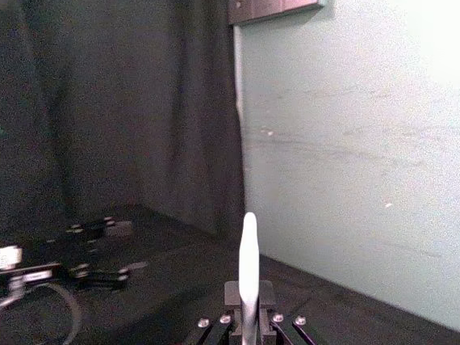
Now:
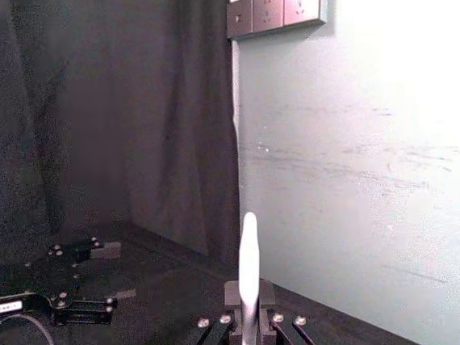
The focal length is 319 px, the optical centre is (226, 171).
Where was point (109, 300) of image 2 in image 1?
[123, 271]
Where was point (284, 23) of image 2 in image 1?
[284, 8]
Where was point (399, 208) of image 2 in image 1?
[397, 187]
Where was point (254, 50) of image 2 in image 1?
[256, 35]
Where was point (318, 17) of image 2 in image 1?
[317, 1]
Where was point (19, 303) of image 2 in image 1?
[47, 272]
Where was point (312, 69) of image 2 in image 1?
[312, 53]
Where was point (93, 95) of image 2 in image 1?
[101, 85]
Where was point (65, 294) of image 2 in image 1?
[84, 265]
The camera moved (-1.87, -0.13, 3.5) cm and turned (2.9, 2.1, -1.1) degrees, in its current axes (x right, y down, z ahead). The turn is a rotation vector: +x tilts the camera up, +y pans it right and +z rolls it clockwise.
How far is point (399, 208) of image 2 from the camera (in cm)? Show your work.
Match in image 1: (397, 187)
Lens distortion: small
With the camera's turn undone = (397, 187) rotated by (-2.9, -2.1, 1.1) degrees = (382, 206)
Shift in x = 382 - 399 = -17 px
Pixels from centre = 382 - 226 = 156 px
Depth = (focal length * move right - pixels from centre * move ahead) / shift = (319 * (-1.87) - 156 * 3.5) / (-17) = (-596.53 - 546) / (-17) = -1142.53 / (-17) = 67.2 cm
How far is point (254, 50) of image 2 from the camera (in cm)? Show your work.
Match in image 1: (256, 35)
Lens distortion: small
With the camera's turn undone = (256, 35) rotated by (-2.9, -2.1, 1.1) degrees = (246, 55)
Shift in x = 246 - 254 = -8 px, too small to triangulate
Depth: about 84.3 cm
